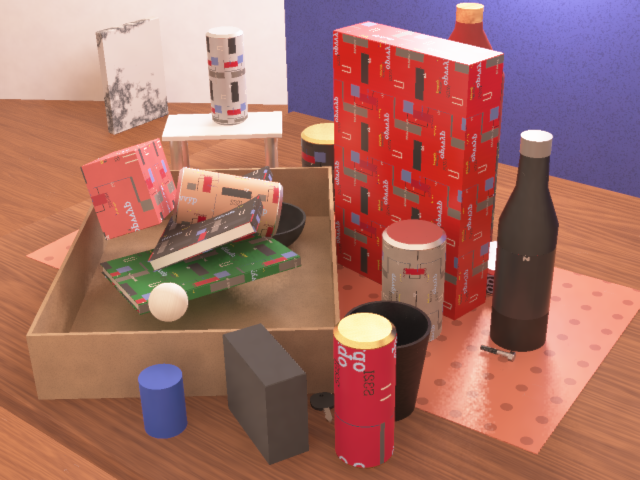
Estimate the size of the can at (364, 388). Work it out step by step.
Physical span ≈ 13.9 cm
Edge pixels: (364, 313), (364, 468)
Span in the image = 468 - 313 = 155 px
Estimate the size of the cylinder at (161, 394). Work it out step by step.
Physical span ≈ 6.8 cm
Edge pixels: (158, 364), (167, 437)
Span in the image = √((167 - 158)² + (437 - 364)²) = 74 px
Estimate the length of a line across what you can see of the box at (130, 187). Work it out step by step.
Physical span ≈ 8.8 cm
Edge pixels: (119, 151), (144, 228)
Span in the image = √((144 - 119)² + (228 - 151)²) = 81 px
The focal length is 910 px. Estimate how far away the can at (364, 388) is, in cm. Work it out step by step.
Distance from the camera = focal length × physical span / span in the image = 910 × 13.9 / 155 = 81.6 cm
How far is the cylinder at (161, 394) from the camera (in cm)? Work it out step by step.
Distance from the camera = focal length × physical span / span in the image = 910 × 6.8 / 74 = 83.6 cm
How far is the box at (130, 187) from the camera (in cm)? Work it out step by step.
Distance from the camera = focal length × physical span / span in the image = 910 × 8.8 / 81 = 98.9 cm
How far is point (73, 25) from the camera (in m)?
4.017
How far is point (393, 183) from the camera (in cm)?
101.9
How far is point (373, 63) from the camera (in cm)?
98.0
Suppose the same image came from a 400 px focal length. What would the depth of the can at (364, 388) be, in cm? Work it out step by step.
Distance from the camera = focal length × physical span / span in the image = 400 × 13.9 / 155 = 35.9 cm
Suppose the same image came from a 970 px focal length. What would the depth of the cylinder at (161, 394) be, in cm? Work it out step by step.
Distance from the camera = focal length × physical span / span in the image = 970 × 6.8 / 74 = 89.1 cm
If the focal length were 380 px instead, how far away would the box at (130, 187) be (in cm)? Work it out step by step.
Distance from the camera = focal length × physical span / span in the image = 380 × 8.8 / 81 = 41.3 cm
